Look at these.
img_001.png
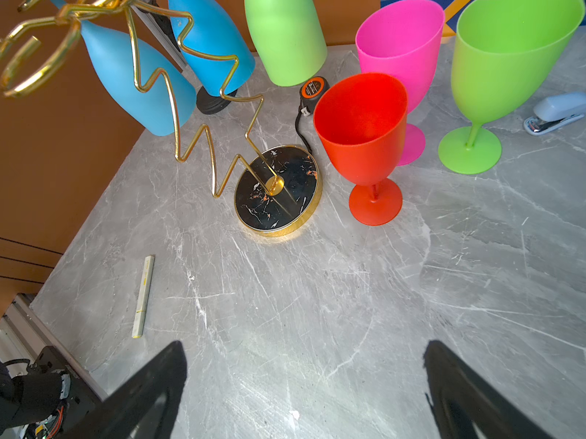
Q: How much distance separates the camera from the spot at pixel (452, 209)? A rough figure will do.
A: around 31 cm
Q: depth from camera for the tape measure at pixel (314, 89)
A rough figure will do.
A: around 44 cm
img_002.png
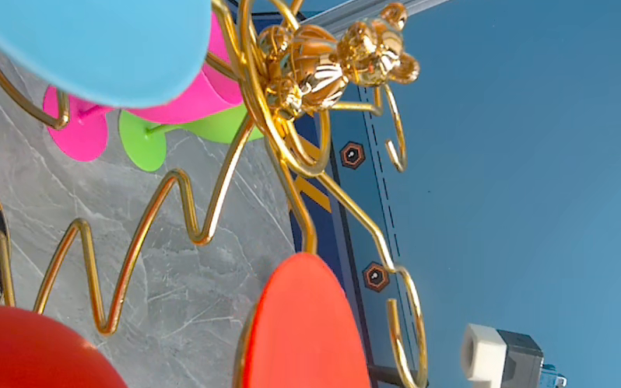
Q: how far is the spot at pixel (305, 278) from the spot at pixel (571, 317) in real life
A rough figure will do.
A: around 75 cm
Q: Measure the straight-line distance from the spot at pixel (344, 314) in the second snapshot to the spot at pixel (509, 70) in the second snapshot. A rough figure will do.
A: around 78 cm
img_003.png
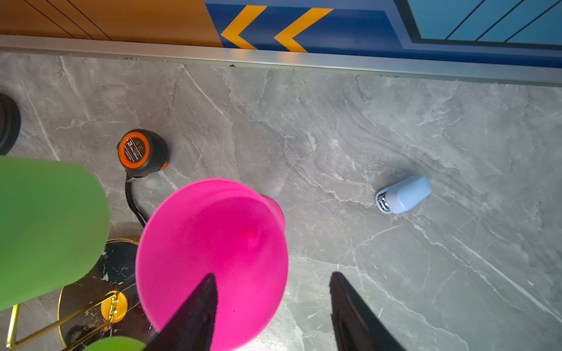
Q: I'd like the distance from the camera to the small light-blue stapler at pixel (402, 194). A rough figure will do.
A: around 22 cm
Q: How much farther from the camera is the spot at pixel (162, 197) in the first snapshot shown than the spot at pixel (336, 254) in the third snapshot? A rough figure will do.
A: 29 cm
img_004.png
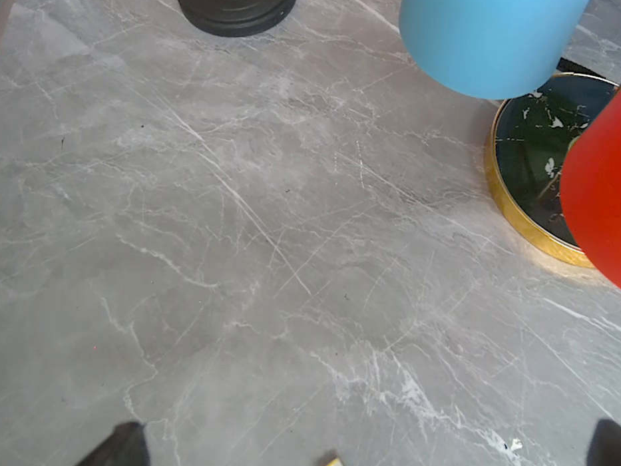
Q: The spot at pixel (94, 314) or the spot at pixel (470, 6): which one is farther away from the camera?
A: the spot at pixel (94, 314)
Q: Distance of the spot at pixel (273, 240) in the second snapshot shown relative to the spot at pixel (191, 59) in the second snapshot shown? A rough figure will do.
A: around 69 cm
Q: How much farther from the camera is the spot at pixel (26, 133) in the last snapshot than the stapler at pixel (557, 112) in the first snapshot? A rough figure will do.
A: 12 cm
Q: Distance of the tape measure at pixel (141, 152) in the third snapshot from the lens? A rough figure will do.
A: around 25 cm
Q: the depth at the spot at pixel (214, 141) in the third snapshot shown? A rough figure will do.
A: around 29 cm
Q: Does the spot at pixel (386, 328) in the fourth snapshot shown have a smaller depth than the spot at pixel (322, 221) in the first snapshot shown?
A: yes
